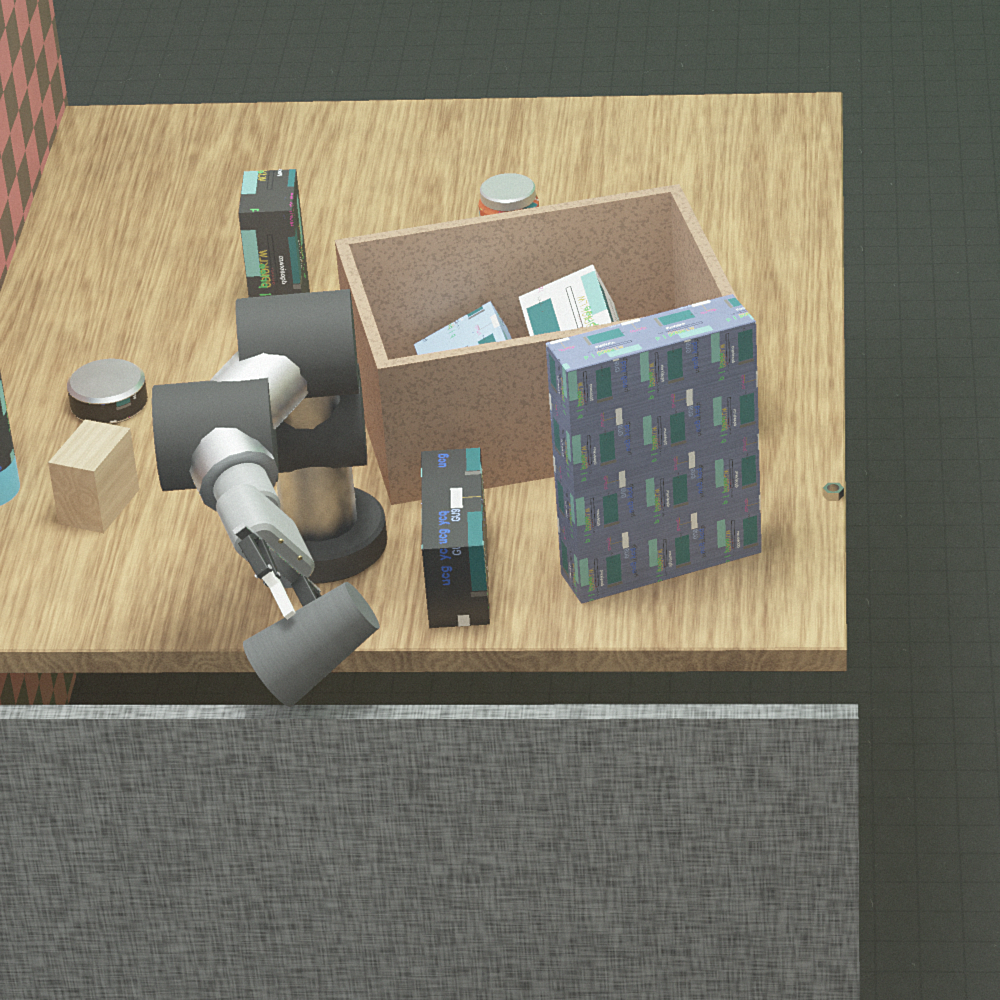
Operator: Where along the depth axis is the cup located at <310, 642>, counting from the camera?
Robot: 315 centimeters
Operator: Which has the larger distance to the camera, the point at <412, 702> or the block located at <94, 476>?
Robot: The point at <412, 702>
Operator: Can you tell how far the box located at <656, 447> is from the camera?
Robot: 342 centimeters
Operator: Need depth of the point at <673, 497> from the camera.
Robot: 346 centimeters
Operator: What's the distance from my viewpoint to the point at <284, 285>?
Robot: 389 centimeters
